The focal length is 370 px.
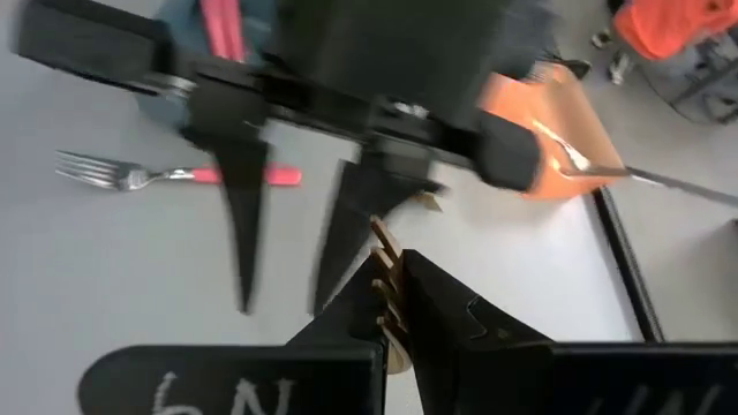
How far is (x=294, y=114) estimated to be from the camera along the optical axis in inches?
5.48

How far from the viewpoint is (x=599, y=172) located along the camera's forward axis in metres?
0.458

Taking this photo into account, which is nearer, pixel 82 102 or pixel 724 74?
pixel 82 102

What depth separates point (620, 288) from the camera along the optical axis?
472 mm

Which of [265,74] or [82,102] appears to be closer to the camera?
[265,74]

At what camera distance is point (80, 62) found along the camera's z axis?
103mm

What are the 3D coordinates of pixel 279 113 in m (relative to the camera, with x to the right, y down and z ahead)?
(-0.032, -0.033, 0.138)

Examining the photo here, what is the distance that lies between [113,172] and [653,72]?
351.3 centimetres

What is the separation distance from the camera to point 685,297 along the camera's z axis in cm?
181.8

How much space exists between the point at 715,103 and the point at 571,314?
344.6 cm

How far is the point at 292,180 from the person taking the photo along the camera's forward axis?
36.4 cm

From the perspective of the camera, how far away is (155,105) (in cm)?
32.7

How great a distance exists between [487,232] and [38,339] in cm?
40.8

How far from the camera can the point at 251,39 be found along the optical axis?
427mm

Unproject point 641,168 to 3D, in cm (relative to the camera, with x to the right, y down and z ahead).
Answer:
(160.4, -20.1, 215.7)

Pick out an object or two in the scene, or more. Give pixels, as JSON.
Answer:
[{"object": "all-gold fork", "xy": [389, 242]}]

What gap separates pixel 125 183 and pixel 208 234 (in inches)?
3.13

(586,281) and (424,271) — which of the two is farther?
(586,281)
